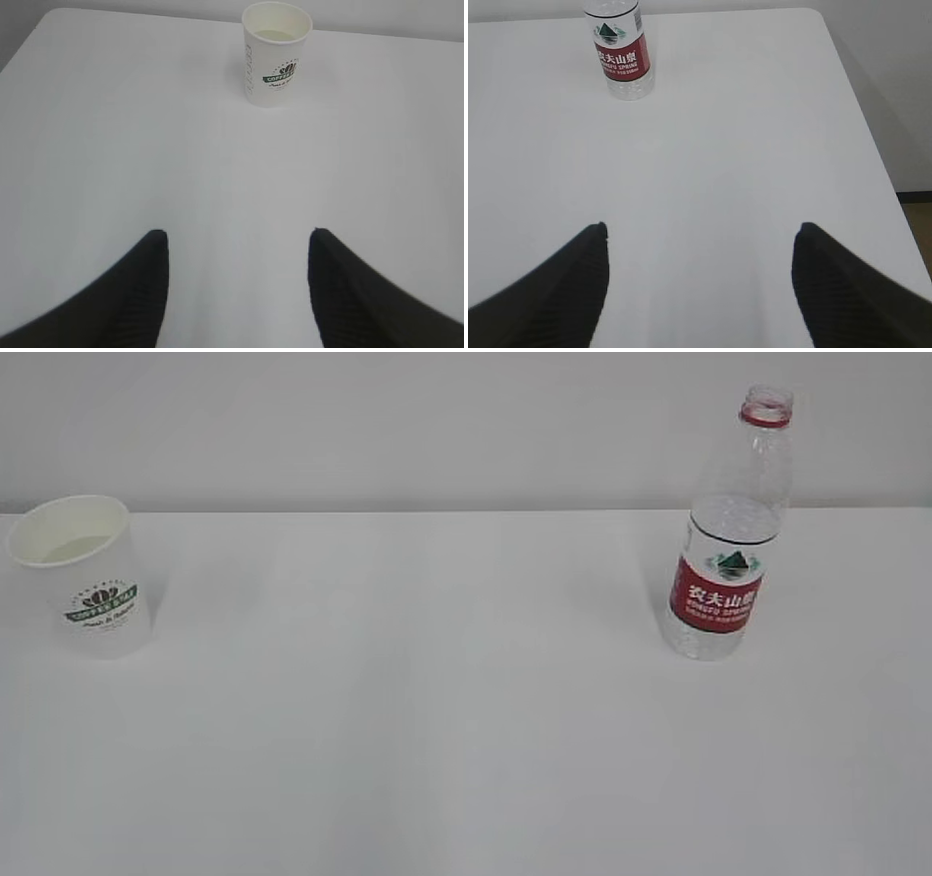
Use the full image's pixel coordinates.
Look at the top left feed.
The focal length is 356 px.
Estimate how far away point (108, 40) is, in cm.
58.4
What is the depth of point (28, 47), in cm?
56.3
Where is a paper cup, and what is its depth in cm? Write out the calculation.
Position in the image: (276, 55)
Endpoints: (245, 54), (302, 54)
Size in pixels = 302 − 245 = 57 px
Real size ≈ 7.2 cm
Distance = focal length × real size ÷ size in pixels = 356 × 7.2 ÷ 57 = 45.0 cm
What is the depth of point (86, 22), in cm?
61.4
